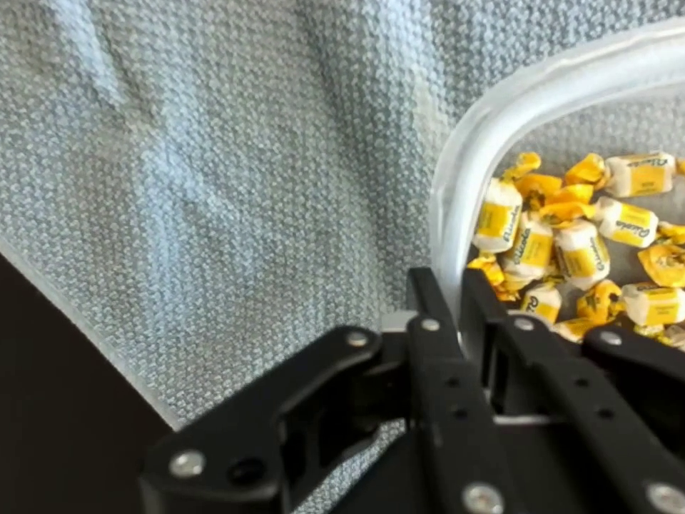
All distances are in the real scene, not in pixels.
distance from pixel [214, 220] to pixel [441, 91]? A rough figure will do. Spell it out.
ten centimetres
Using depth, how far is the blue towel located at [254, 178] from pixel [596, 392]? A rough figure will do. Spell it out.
sixteen centimetres
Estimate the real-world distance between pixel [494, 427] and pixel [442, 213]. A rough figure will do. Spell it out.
nine centimetres
